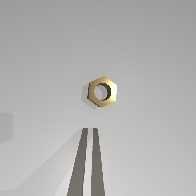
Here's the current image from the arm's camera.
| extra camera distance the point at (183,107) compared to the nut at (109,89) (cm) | 3.9 |
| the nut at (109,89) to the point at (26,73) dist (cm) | 12.4 |
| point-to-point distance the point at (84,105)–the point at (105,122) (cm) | 4.4 |
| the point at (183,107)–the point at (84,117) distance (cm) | 17.3 |
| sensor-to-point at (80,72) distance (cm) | 16.2 |
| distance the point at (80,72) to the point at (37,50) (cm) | 7.1 |
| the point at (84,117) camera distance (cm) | 16.0 |
